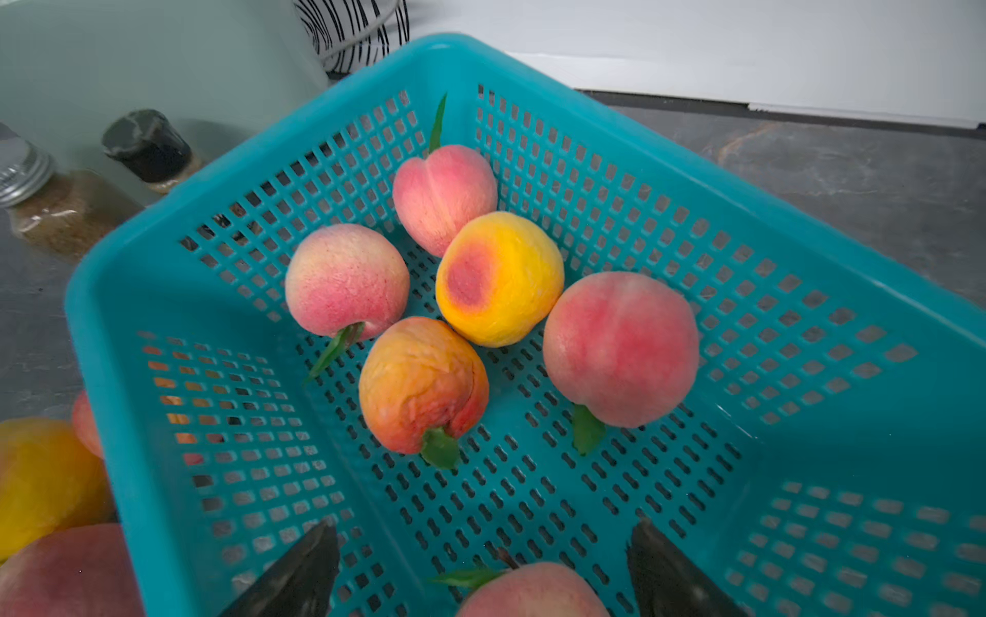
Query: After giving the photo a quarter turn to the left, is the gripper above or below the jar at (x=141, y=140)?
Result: above
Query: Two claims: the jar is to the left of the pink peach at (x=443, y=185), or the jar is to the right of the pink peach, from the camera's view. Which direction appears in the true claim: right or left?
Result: left
